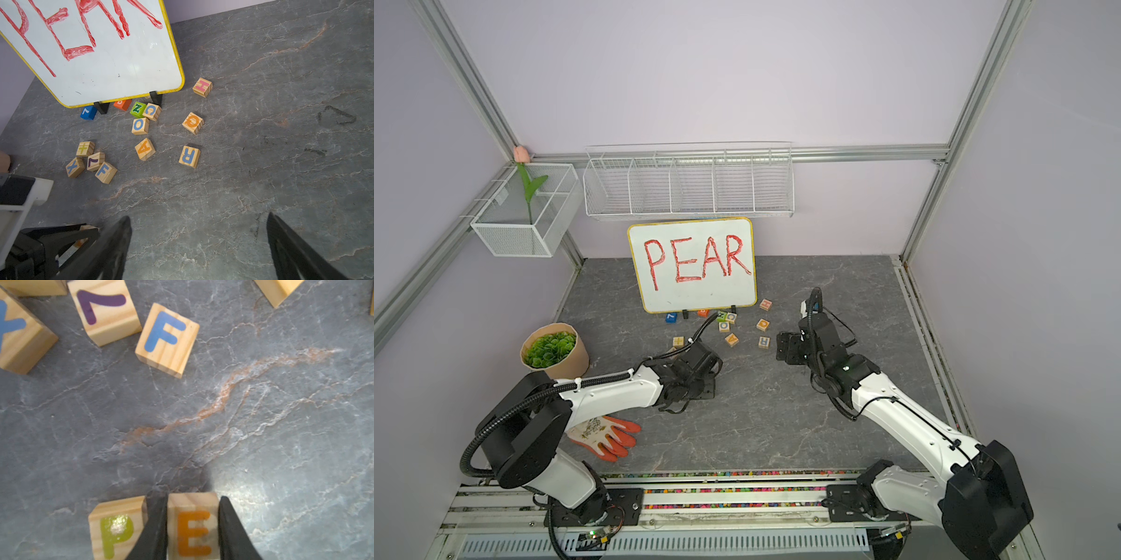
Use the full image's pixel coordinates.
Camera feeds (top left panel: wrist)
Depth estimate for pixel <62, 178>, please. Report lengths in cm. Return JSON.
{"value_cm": 37.2}
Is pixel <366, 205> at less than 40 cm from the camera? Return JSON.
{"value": true}
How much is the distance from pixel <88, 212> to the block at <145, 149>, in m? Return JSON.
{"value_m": 0.157}
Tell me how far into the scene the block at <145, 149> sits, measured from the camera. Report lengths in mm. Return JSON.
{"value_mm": 308}
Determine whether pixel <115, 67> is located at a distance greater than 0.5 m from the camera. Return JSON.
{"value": false}
